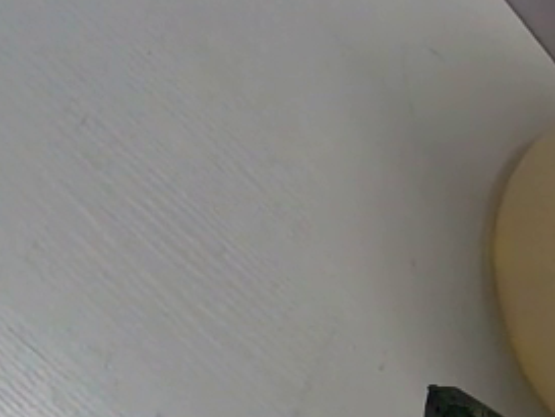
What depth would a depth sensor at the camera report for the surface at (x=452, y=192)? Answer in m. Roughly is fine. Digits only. 0.44
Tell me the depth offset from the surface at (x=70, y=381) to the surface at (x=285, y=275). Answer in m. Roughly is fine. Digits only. 0.07
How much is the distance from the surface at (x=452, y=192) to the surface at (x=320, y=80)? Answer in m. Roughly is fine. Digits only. 0.10
